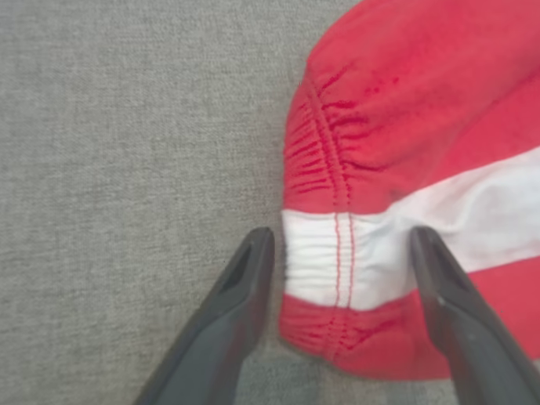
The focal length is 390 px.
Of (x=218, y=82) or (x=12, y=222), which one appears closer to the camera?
(x=12, y=222)

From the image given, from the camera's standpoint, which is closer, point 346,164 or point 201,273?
point 346,164

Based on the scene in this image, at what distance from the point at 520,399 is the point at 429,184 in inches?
2.35

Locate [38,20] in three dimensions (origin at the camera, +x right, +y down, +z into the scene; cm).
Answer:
(-8.2, -6.5, 15.0)

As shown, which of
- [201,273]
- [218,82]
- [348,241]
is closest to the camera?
[348,241]

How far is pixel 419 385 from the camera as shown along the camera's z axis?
0.111m

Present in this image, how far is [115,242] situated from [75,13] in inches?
3.59

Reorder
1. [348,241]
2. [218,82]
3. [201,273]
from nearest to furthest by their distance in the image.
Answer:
[348,241]
[201,273]
[218,82]

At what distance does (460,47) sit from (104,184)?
111mm

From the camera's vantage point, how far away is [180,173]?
0.422 ft

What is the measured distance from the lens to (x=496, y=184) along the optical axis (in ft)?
0.322

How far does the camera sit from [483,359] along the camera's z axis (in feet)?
0.202

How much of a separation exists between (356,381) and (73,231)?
9.1cm

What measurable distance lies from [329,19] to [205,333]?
140 mm

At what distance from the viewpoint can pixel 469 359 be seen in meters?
0.064

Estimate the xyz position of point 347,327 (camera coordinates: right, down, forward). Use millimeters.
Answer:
(19, 31, 96)

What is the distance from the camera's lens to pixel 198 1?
0.525 feet

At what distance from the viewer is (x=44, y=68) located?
5.56 inches

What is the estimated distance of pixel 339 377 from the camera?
11.0 cm

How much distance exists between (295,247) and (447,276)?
0.037 metres

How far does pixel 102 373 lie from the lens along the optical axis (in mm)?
108

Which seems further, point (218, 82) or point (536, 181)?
point (218, 82)

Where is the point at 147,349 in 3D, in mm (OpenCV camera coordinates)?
(-31, 39, 110)
